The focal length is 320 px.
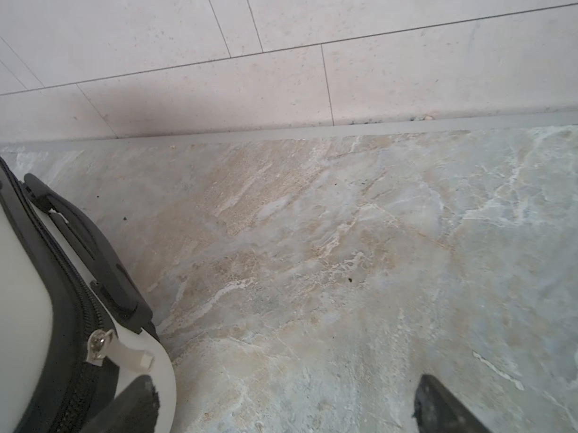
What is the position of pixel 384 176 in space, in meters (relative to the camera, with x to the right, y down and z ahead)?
(0.086, -0.033, 0.289)

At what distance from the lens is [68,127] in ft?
1.559

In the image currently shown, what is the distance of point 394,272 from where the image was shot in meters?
0.240

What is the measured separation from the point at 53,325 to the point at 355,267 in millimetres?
192

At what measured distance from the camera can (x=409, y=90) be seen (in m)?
0.319

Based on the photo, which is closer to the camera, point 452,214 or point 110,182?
point 452,214

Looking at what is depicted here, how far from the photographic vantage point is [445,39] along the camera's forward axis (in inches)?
10.80

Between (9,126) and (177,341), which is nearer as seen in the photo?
(177,341)

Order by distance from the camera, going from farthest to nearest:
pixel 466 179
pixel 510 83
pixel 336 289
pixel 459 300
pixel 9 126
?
1. pixel 9 126
2. pixel 510 83
3. pixel 466 179
4. pixel 336 289
5. pixel 459 300

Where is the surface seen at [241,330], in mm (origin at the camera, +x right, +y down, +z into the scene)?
(-37, 83, 245)

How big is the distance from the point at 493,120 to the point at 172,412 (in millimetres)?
342

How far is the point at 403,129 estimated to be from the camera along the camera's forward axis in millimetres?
313

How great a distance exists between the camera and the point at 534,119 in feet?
0.918

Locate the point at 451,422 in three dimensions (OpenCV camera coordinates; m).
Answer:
(0.037, 0.044, 0.073)

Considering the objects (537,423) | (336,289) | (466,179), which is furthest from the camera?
(466,179)

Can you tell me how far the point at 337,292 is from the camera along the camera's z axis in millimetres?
242

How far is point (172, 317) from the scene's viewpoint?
0.875 feet

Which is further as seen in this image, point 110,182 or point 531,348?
point 110,182

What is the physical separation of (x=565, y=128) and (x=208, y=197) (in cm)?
32.4

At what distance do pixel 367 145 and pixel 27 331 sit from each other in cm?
28.4

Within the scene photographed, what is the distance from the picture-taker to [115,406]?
0.252ft

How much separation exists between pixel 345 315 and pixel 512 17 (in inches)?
9.85

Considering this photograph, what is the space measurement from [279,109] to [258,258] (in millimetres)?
181
